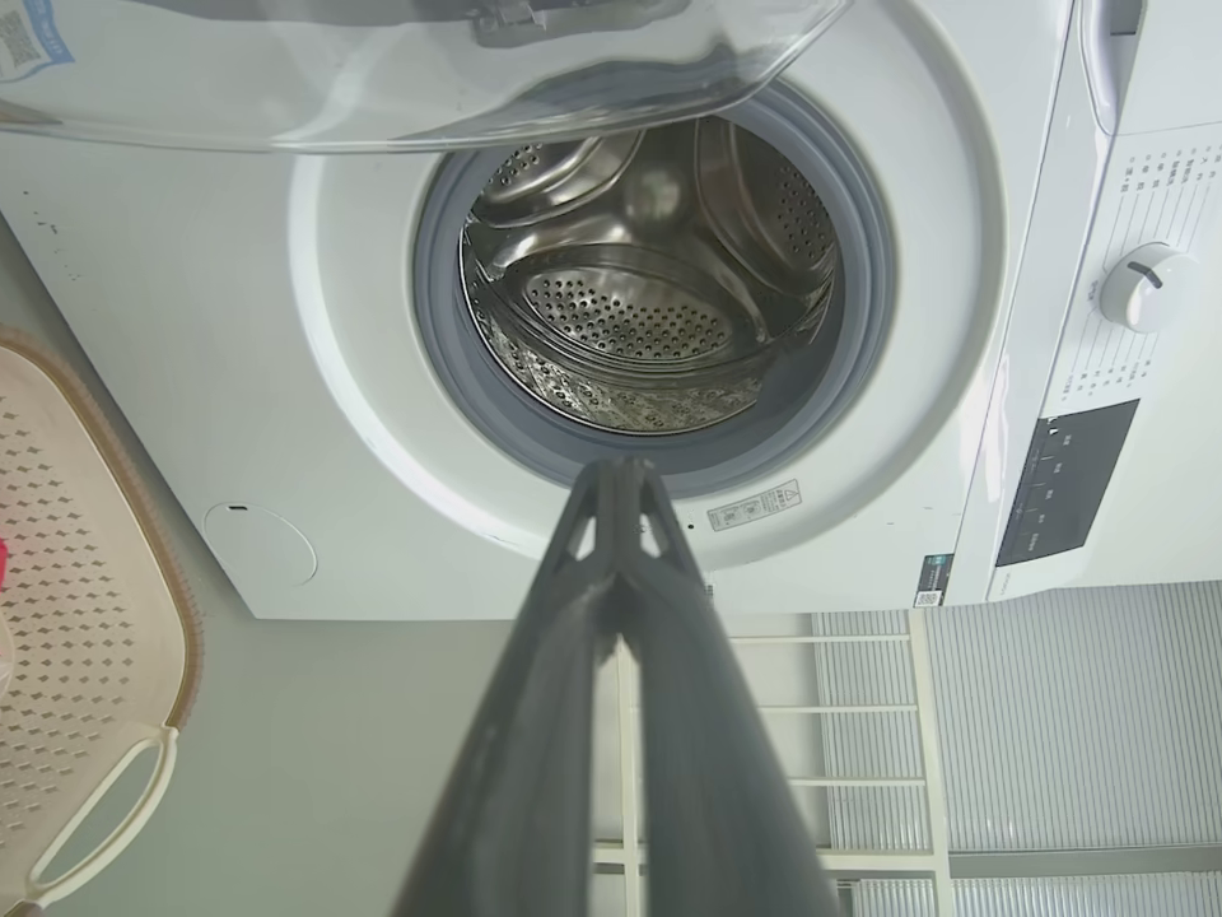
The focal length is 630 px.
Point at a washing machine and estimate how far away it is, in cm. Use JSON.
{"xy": [742, 313], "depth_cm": 84.6}
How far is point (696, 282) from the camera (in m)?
0.84
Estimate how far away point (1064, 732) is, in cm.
168.7
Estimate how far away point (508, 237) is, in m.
0.84
